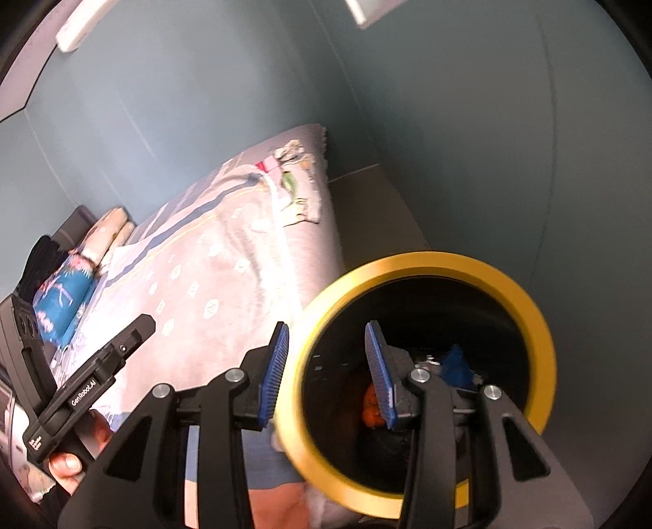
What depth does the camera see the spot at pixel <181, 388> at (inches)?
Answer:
The camera is separated from the spot at pixel <181, 388> by 14.3 inches.
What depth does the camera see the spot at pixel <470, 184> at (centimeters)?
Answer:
Seen from the camera, the spot at pixel <470, 184> lies at a depth of 41.0 centimeters.
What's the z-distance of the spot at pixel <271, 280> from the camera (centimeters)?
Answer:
The spot at pixel <271, 280> is at a depth of 44.1 centimeters.
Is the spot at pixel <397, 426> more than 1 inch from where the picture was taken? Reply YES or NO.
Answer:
YES
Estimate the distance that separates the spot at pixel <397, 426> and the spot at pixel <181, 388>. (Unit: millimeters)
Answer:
The distance from the spot at pixel <397, 426> to the spot at pixel <181, 388> is 454 millimeters.
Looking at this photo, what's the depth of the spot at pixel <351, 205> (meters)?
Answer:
The range from the camera to the spot at pixel <351, 205> is 1.429 meters.
